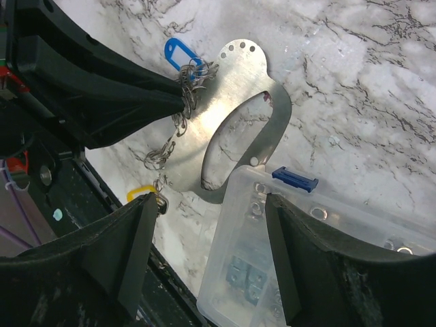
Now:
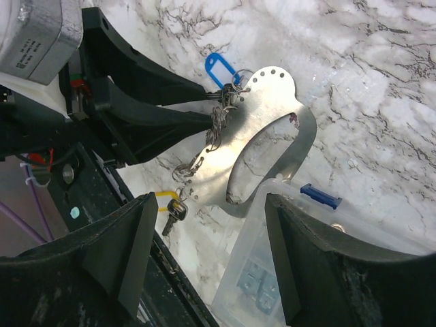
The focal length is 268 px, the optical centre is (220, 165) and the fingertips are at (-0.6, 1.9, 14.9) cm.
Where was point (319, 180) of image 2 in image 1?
[300, 161]
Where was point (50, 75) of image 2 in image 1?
out of view
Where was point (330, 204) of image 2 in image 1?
[303, 187]
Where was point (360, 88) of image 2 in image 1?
[336, 57]
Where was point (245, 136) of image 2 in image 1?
[217, 119]
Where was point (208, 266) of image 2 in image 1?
[195, 259]
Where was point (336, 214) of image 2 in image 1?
[313, 198]
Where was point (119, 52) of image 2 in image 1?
[68, 39]
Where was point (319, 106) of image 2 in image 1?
[293, 81]
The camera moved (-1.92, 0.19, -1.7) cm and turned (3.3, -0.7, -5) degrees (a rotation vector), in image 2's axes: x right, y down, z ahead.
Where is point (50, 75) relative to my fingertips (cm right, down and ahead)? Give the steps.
In image 1: out of view, so can't triangulate
Estimated depth ≈ 12.9 cm
Right of the camera = (x - centre x) × depth / focal length = (50 - 220) × 12.9 / 268 = -8.2 cm
Down from the camera = (y - centre y) × depth / focal length = (75 - 165) × 12.9 / 268 = -4.3 cm
From the fingertips = (right, down, depth) - fingertips = (-8.2, -4.3, 12.9) - (-0.6, 1.9, 14.9) = (-7.6, -6.2, -2.0) cm
If I closed now, would that point be between the fingertips? no
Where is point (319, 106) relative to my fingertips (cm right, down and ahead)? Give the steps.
In image 1: (293, 81)
Lens distortion: small
Corrected for the turn = (293, 81) rotated by (-3.3, 0.7, 5) degrees = (302, 104)
Shift in x = 302 - 319 = -17 px
Pixels from centre = 302 - 220 = 82 px
Depth = (focal length × move right - pixels from centre × move ahead) / shift = (268 × (-1.92) - 82 × (-1.7)) / (-17) = (-514.56 - (-139.4)) / (-17) = -375.16 / (-17) = 22.1 cm
Right of the camera = (x - centre x) × depth / focal length = (319 - 220) × 22.1 / 268 = 8.2 cm
Down from the camera = (y - centre y) × depth / focal length = (106 - 165) × 22.1 / 268 = -4.9 cm
From the fingertips = (right, down, depth) - fingertips = (8.2, -4.9, 22.1) - (-0.6, 1.9, 14.9) = (8.8, -6.8, 7.2) cm
If I closed now, would that point be between the fingertips? no
